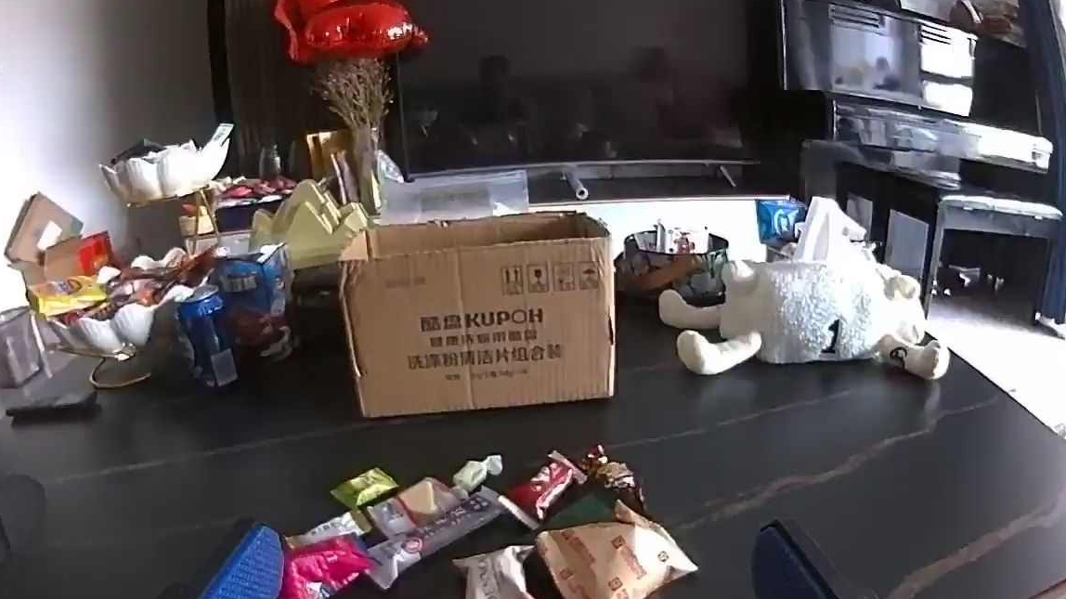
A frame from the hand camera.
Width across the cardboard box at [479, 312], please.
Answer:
22.9 centimeters
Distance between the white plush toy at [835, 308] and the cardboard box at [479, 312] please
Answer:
37.2 centimeters
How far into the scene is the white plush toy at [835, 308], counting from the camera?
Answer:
53.7 centimeters
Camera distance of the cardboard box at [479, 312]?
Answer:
47.7 centimeters
